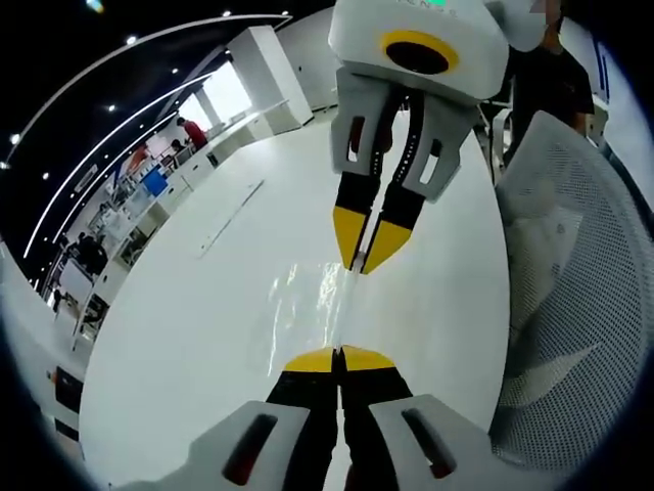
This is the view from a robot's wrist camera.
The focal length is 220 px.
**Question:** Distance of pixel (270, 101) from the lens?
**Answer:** I'd say 3722 mm.

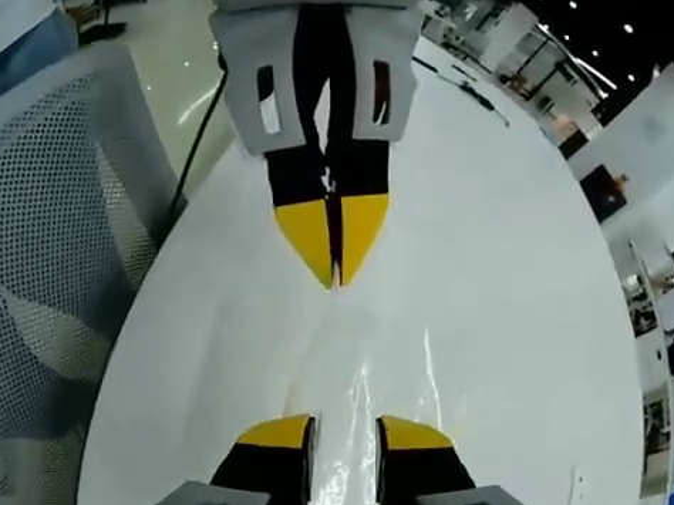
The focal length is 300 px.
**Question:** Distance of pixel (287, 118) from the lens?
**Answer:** I'd say 108 mm.

